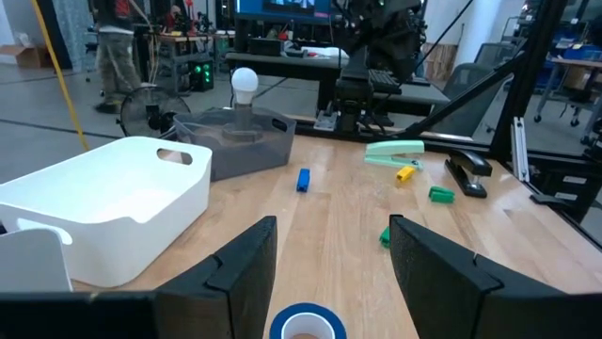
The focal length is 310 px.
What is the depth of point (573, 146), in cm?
334.3
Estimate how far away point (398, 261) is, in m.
0.097
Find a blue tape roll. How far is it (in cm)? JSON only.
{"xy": [304, 316], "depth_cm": 25.1}
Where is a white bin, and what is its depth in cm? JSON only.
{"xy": [119, 199], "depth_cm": 41.8}
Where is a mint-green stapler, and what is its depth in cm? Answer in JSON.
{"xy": [383, 152], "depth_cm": 62.5}
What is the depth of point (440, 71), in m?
5.021
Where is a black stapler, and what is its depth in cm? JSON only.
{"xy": [465, 159], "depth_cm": 57.2}
